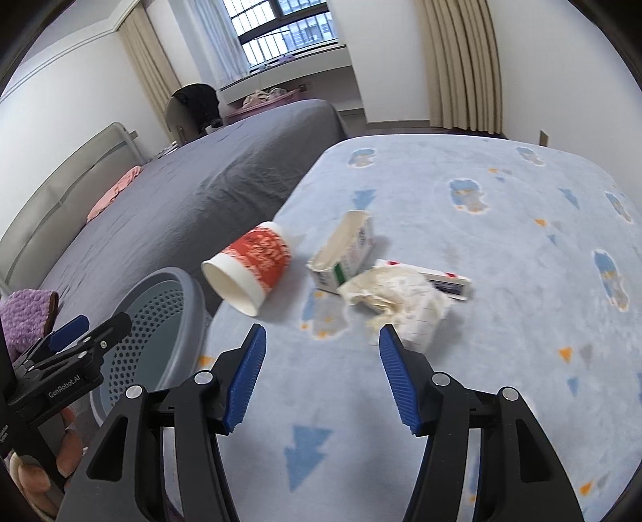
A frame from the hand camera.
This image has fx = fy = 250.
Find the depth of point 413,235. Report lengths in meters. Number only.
0.258
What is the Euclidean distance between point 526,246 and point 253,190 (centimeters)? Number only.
60.2
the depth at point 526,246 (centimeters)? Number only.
20.1
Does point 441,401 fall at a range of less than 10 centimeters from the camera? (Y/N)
Y
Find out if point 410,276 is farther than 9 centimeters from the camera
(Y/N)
Y
